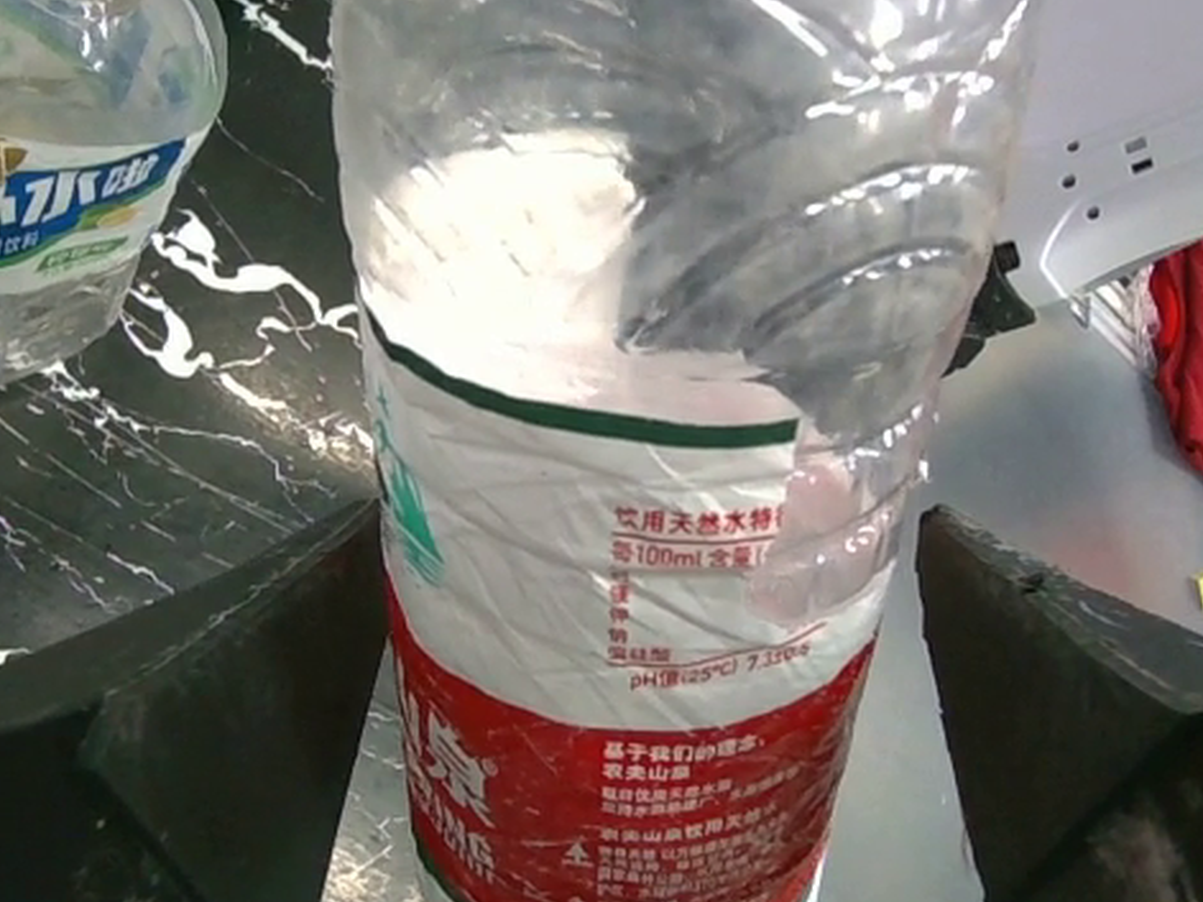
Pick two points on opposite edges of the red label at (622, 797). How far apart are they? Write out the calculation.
True span ≈ 4.8 cm
Edges: (408, 775), (827, 820)
Span in the image = √((827 − 408)² + (820 − 775)²) = 421 px
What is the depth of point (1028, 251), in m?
0.443
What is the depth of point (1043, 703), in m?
0.100
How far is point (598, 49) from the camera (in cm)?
7.2
